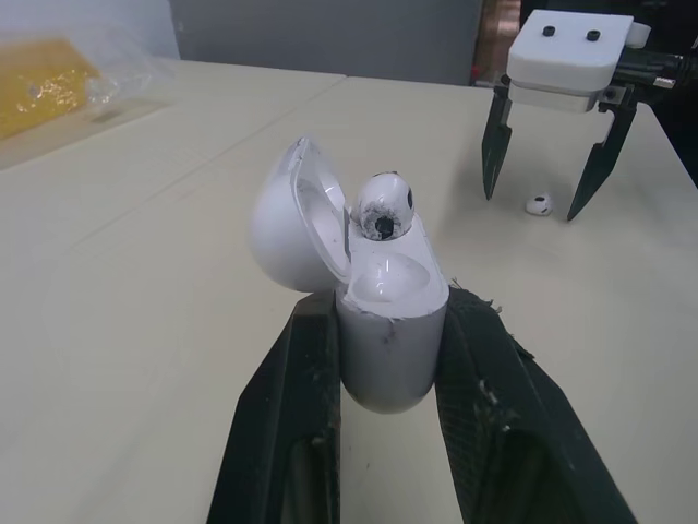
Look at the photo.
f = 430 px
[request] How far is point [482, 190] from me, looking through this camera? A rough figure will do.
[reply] 0.32 metres
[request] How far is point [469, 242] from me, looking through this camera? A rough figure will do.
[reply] 0.27 metres
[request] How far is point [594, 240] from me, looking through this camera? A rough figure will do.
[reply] 0.27 metres
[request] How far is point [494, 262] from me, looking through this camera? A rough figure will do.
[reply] 0.26 metres
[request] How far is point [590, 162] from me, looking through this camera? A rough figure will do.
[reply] 0.27 metres
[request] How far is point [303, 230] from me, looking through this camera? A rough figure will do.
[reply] 0.08 metres
